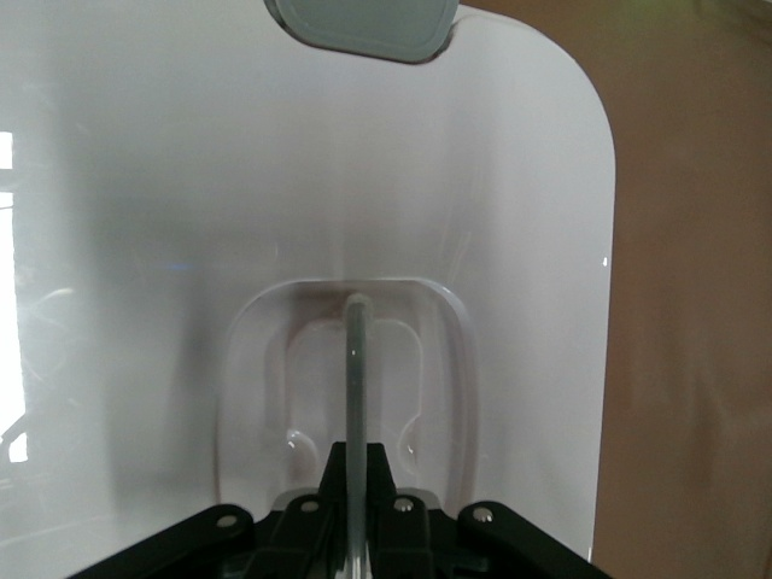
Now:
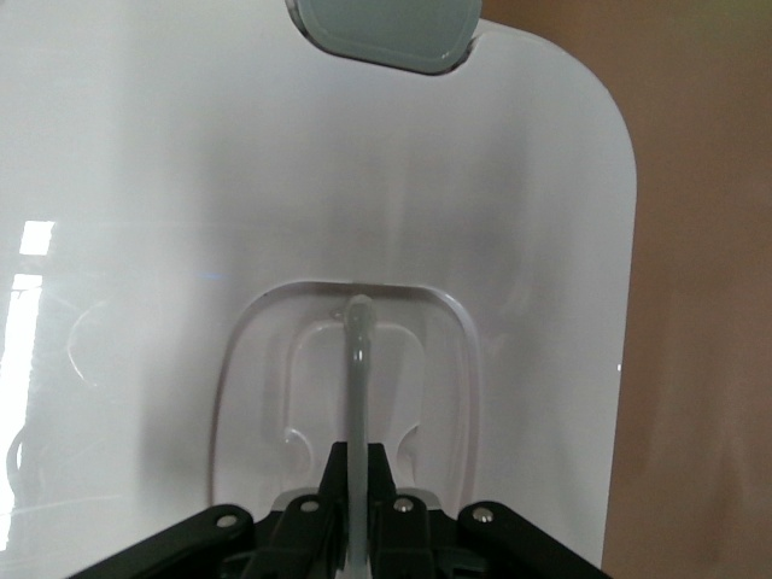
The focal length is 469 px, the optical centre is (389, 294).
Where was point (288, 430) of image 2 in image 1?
moved
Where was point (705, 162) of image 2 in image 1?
[629, 138]
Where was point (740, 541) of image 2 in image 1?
[724, 460]
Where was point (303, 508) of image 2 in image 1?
on the gripper
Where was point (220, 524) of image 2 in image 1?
on the gripper
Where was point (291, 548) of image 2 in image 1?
on the gripper
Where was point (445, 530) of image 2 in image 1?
on the gripper
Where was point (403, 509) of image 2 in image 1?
on the gripper
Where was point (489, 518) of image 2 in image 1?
on the gripper
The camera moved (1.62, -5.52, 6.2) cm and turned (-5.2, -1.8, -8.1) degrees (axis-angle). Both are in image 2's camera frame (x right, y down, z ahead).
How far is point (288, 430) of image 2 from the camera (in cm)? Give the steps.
In image 1: it moved, so can't triangulate
Depth by eye: about 17.8 cm
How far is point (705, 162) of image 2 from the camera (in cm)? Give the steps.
In image 1: (629, 138)
Lens distortion: small
Corrected for the turn = (629, 138) rotated by (5.2, 1.8, 8.1) degrees = (680, 125)
Disparity in y = 125 - 162 = -37 px
Pixels from centre = 125 - 294 = -169 px
Depth = (focal length * move down - pixels from centre * move ahead) / disparity = (469 * (-5.52) - (-169) * 6.2) / (-37) = (-2588.88 - (-1047.8)) / (-37) = -1541.08 / (-37) = 41.7 cm
